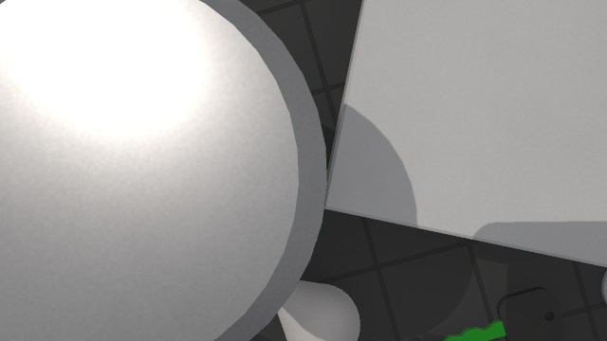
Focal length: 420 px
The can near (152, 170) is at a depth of 6 centimeters.
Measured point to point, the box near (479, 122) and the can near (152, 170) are 8 centimeters apart.
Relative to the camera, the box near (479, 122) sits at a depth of 10 centimeters.
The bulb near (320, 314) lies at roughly 15 centimeters from the camera.
